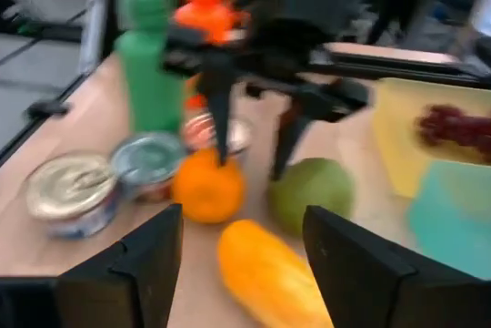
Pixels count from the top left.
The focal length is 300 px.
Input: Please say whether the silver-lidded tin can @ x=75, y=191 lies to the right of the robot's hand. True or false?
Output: false
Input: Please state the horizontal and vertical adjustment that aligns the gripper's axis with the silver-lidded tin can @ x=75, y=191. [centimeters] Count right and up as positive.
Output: [-14.2, -6.6]
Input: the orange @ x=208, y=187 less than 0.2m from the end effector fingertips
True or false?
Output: true
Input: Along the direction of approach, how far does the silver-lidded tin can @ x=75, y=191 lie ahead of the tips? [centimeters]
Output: 15.7
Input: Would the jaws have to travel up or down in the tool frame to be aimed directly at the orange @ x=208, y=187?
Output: down
